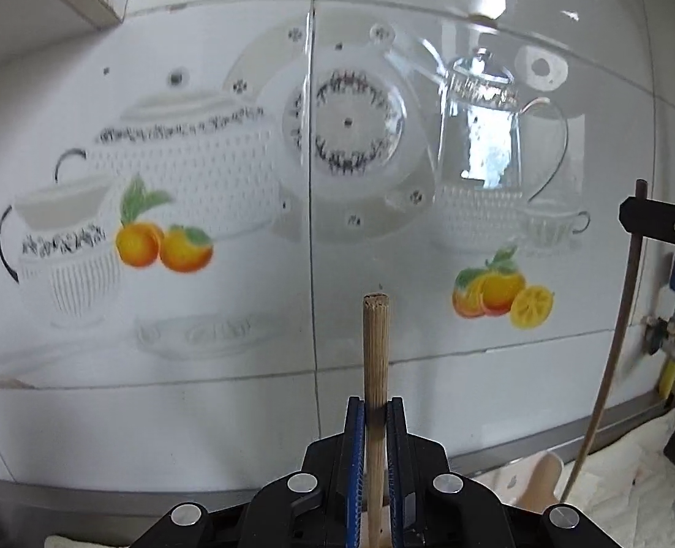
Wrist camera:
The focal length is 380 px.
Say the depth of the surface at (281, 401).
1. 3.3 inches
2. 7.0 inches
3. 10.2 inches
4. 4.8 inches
3
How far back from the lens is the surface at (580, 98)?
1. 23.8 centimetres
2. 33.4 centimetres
1
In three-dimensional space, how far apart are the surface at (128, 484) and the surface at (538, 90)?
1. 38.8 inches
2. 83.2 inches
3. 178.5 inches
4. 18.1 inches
4
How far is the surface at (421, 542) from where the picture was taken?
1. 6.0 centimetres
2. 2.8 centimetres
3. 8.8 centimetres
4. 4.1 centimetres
1
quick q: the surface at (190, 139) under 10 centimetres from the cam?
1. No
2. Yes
1
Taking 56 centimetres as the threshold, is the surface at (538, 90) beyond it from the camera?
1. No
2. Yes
1
